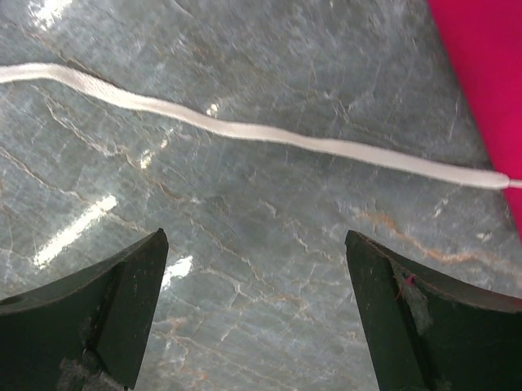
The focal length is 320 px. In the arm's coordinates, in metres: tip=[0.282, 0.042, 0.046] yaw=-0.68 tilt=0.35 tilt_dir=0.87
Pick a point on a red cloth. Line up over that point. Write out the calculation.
Red cloth: at (481, 30)
Going straight down, the gripper lands at: (255, 200)
Error right in the image ≈ 0.090 m
Error up in the image ≈ 0.087 m
Image right, in the arm's axes = (cos(yaw), sin(yaw)) = (cos(-0.68), sin(-0.68)) = (0.778, -0.629)
Image up, in the arm's axes = (-sin(yaw), cos(yaw)) = (0.629, 0.778)
Move = error right · image right + error up · image up = 0.090 · (0.778, -0.629) + 0.087 · (0.629, 0.778) = (0.125, 0.011) m
Target = tip + move = (0.282, 0.042) + (0.125, 0.011) = (0.407, 0.053) m
Distance to move = √(0.125² + 0.011²) = 0.125 m
Lined up before the move (within 0.02 m)? 0.125 ≥ 0.02, so no
